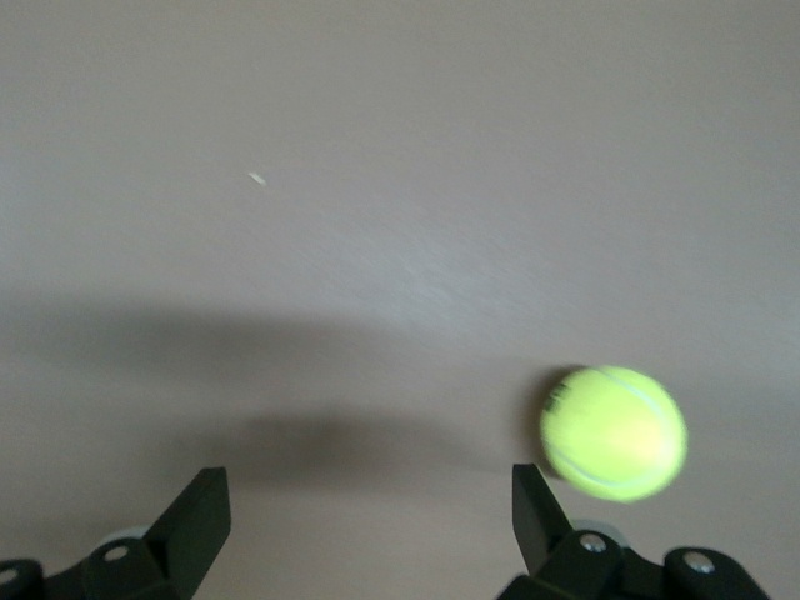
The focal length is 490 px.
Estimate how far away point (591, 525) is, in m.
0.280
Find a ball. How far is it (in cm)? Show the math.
Pixel: (614, 431)
Edges: (598, 497), (624, 367)
Span in the image = sqrt((624 - 598)^2 + (497 - 367)^2) = 133 px
Actual span ≈ 6.5 cm
Distance from the camera = focal length * actual span / span in the image = 490 * 6.5 / 133 = 23.9 cm
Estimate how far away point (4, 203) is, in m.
0.243
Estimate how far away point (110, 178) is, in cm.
25.0
